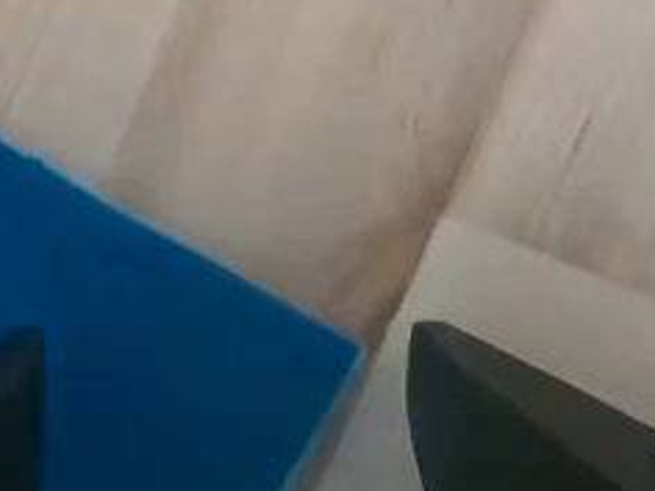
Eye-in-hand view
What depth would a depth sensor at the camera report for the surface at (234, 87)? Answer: 0.129 m
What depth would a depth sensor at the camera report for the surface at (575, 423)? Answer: 0.084 m
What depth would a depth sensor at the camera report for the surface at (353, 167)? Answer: 0.126 m
